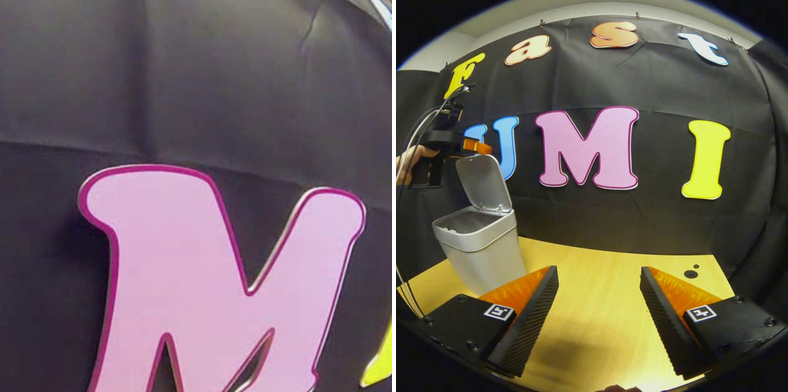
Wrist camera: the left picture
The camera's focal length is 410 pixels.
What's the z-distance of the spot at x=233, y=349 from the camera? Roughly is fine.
I'd say 16 in.
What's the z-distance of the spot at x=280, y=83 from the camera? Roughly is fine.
I'd say 18 in.
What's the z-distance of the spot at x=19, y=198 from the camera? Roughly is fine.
I'd say 12 in.
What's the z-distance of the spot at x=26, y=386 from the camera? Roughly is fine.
I'd say 12 in.
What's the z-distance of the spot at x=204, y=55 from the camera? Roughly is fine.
I'd say 16 in.
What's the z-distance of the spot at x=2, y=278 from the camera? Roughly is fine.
I'd say 12 in.
